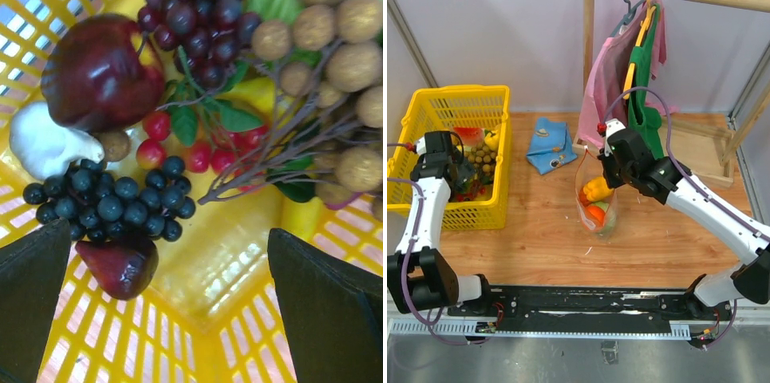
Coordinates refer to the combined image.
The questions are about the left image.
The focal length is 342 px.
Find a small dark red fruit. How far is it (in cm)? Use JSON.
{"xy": [119, 268], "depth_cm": 24.0}
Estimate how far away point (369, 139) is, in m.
0.20
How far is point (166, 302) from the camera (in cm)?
31.3
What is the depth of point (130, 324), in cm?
24.7
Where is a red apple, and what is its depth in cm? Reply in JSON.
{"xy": [98, 76], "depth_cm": 21.4}
